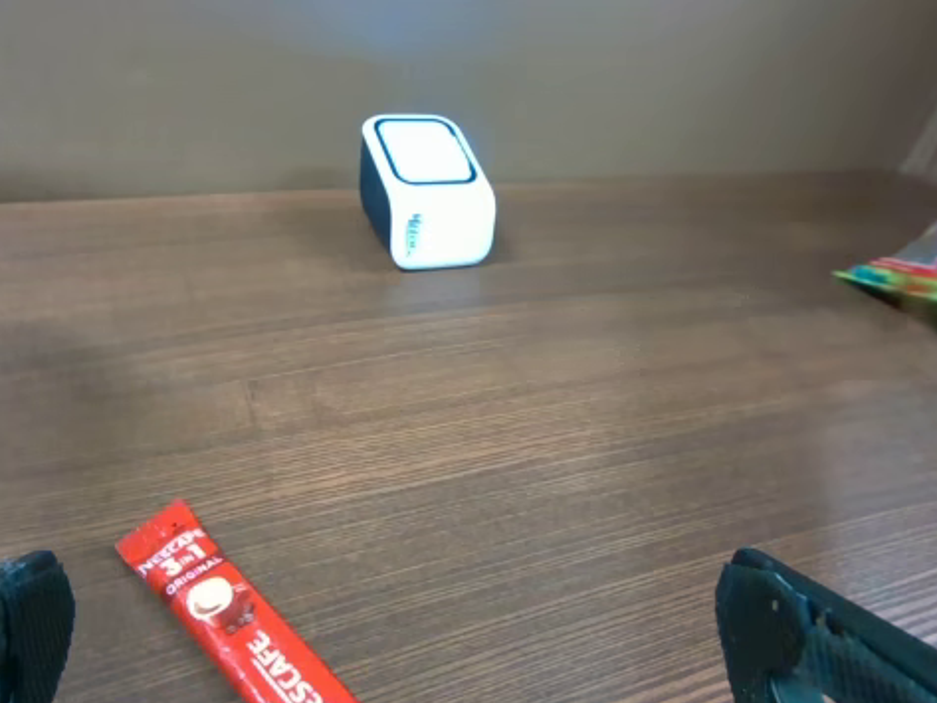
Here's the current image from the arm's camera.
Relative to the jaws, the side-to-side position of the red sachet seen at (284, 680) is four centimetres to the left.
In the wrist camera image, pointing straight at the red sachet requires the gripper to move down.
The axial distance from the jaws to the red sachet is nine centimetres.
